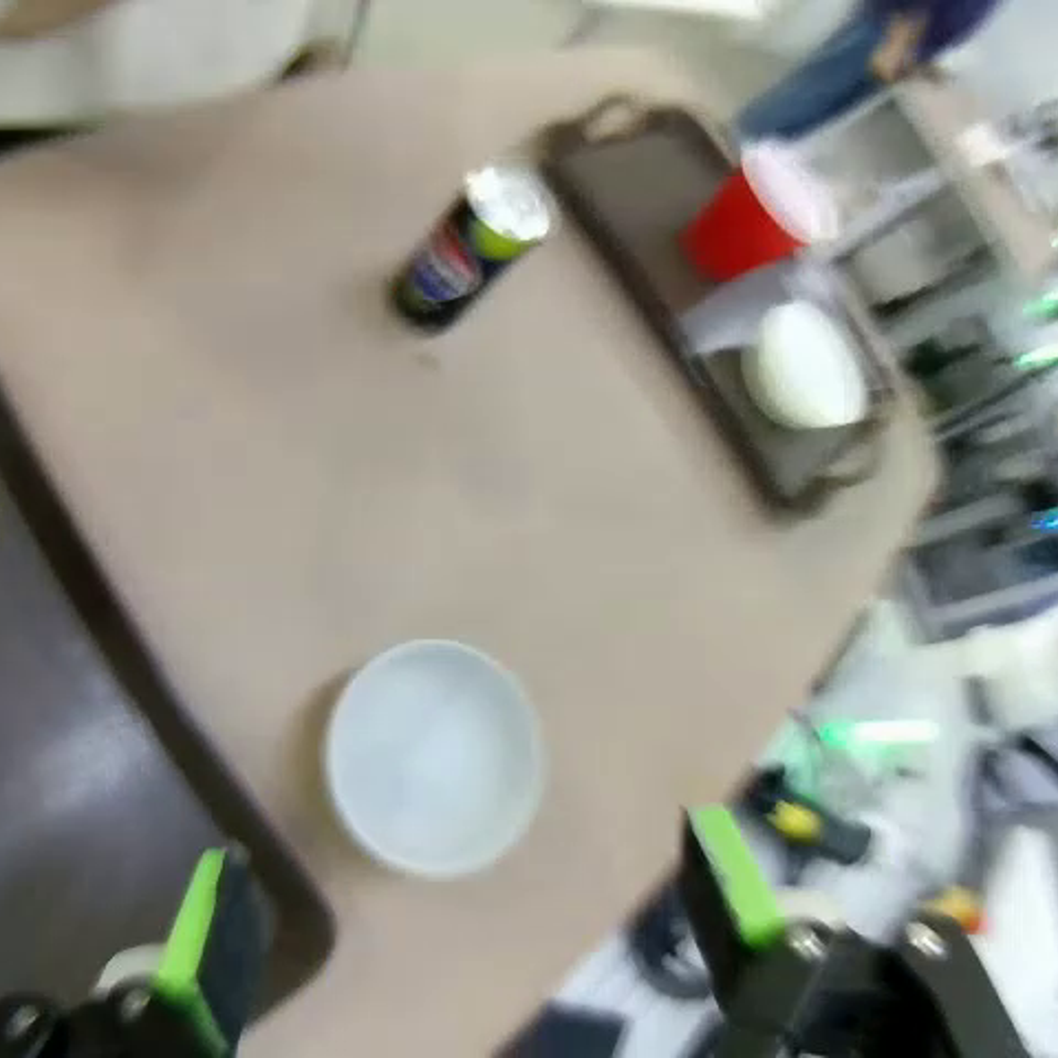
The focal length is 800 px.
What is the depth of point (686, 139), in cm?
71.9
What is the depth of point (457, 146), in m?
0.558
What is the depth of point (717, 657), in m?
0.529
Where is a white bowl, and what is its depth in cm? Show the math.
Position in the image: (437, 757)
Opposite edges: (433, 640), (433, 878)
Span in pixels = 878 - 640 = 238 px
Actual span ≈ 11.6 cm
Depth = focal length · actual span / span in pixels = 800 · 11.6 / 238 = 39.0 cm
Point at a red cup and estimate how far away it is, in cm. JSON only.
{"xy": [741, 228], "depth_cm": 58.3}
